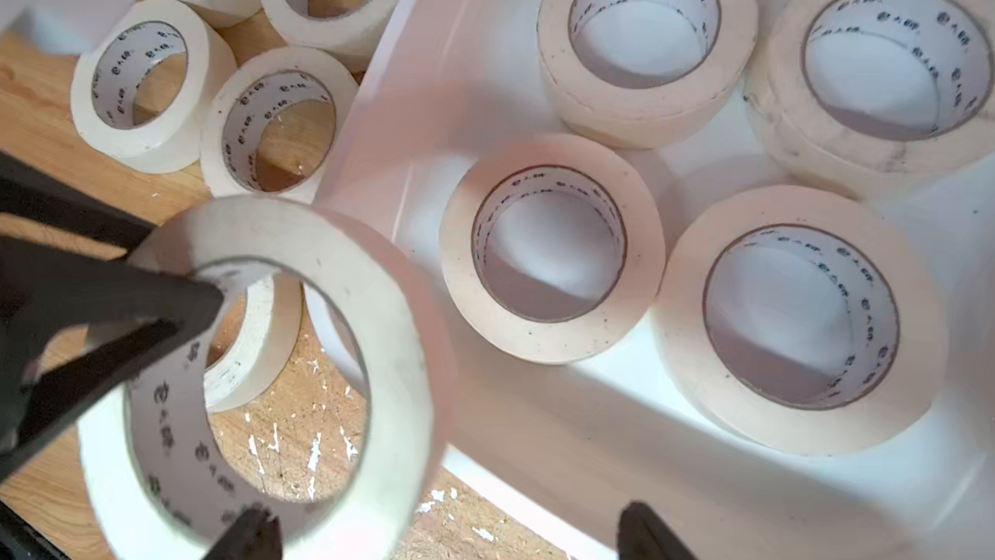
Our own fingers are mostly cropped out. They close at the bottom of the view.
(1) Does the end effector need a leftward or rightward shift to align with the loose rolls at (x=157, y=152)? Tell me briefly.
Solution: That's left.
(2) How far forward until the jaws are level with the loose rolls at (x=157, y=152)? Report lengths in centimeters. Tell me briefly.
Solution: Around 23.6 cm to go.
